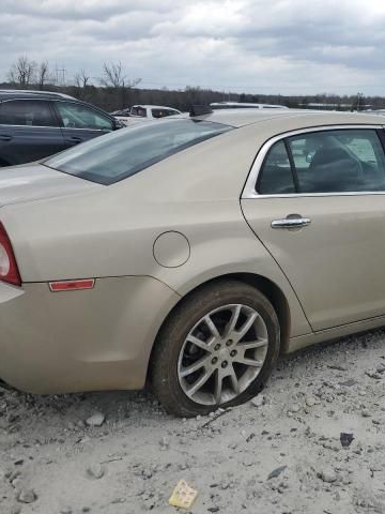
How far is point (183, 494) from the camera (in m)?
2.371
